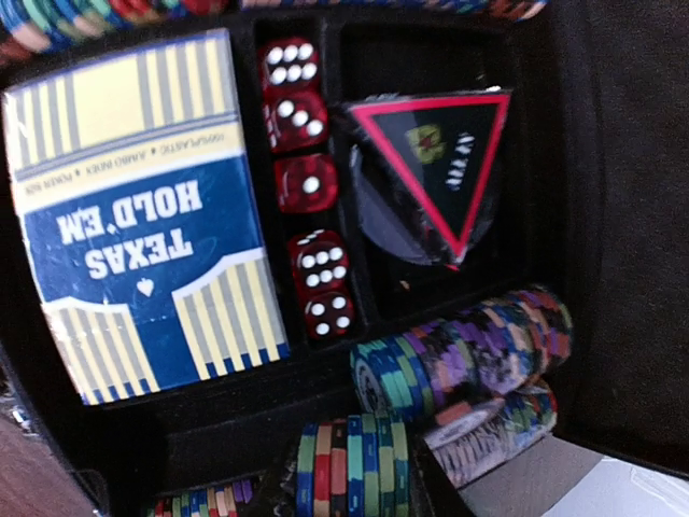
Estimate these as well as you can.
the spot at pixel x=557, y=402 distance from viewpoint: 0.147 meters
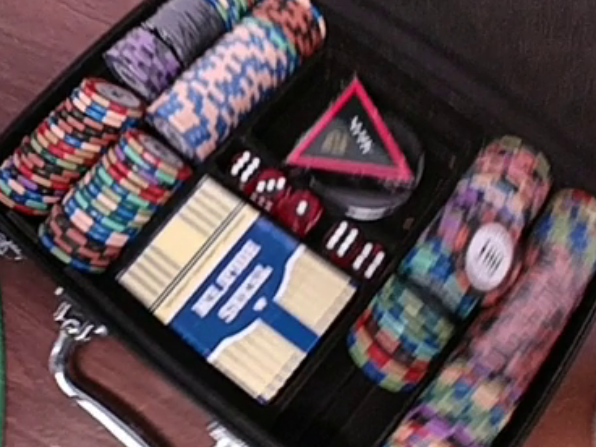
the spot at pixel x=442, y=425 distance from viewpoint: 0.211 meters
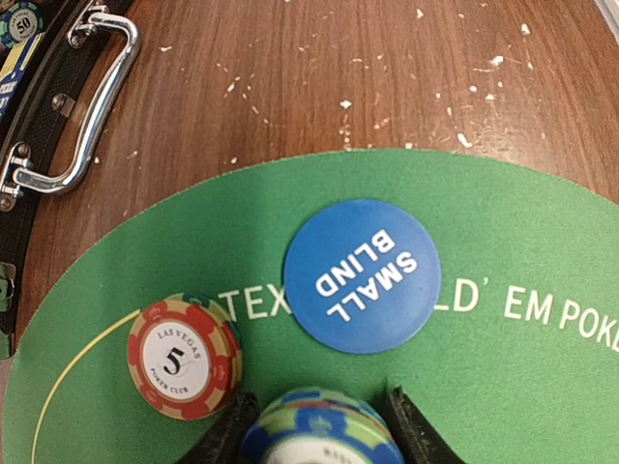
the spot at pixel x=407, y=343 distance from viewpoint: 0.096 meters
